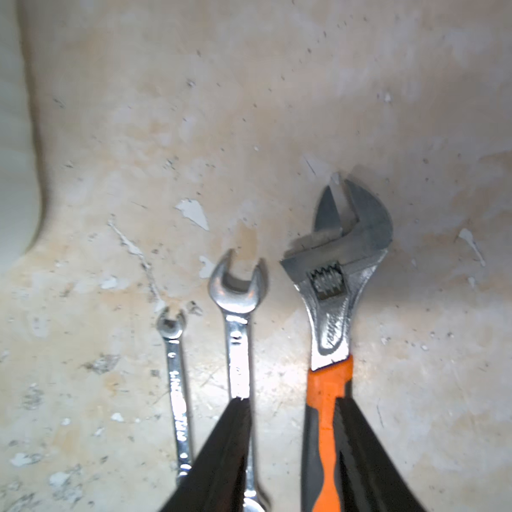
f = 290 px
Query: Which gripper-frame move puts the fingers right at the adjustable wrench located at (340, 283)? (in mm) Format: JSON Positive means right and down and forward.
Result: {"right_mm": 33, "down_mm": -9, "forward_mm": 63}
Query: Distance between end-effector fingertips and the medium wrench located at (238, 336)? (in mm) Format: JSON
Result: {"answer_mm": 67}
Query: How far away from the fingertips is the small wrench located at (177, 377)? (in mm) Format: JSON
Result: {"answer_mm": 91}
